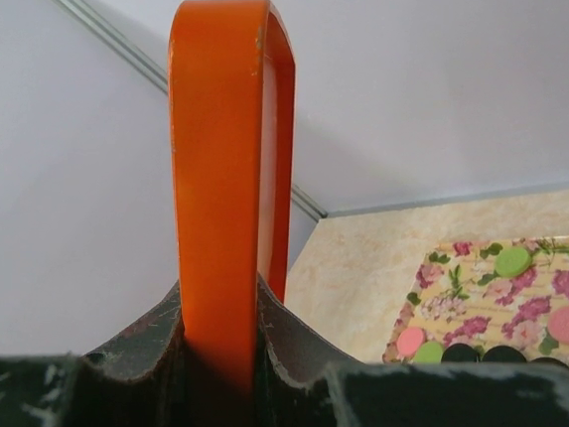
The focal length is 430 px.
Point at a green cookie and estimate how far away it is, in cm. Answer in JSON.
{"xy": [513, 261], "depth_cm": 55.6}
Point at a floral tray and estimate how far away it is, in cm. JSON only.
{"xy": [475, 308], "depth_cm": 56.2}
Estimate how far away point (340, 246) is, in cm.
93.1
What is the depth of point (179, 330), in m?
0.091
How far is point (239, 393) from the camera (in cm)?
9.7
